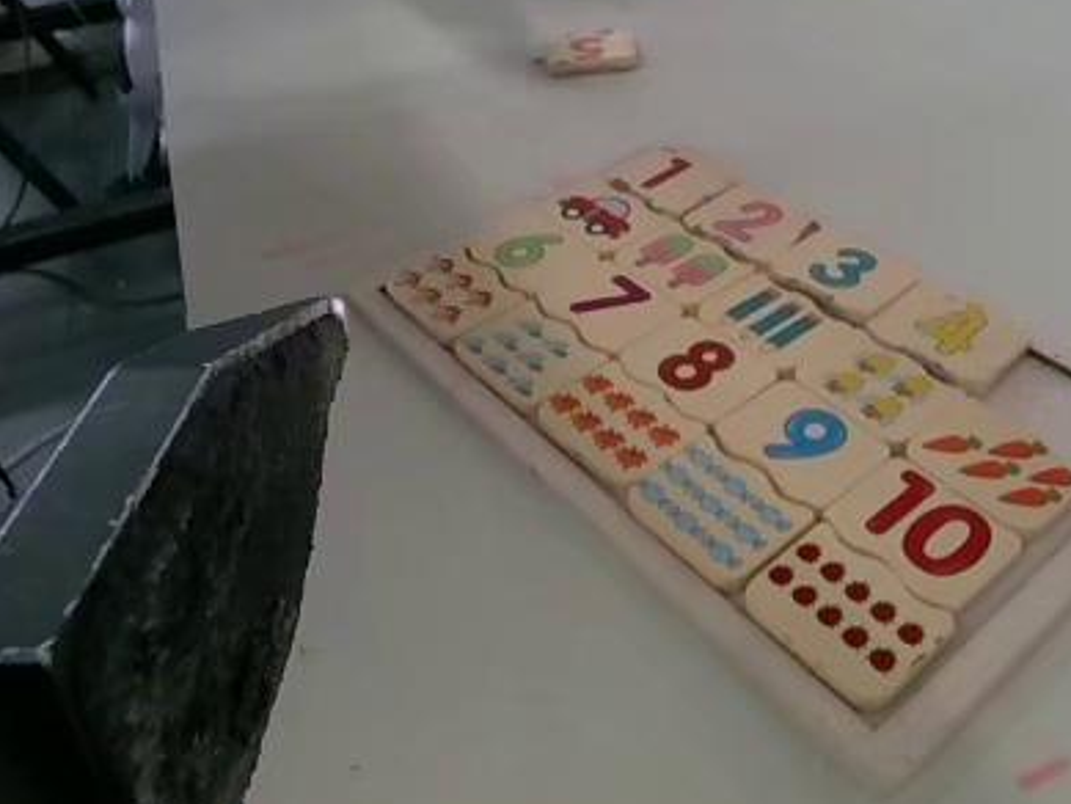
width of the number tile at 965,340?
(A) 1.4 inches (B) 2.3 inches
A
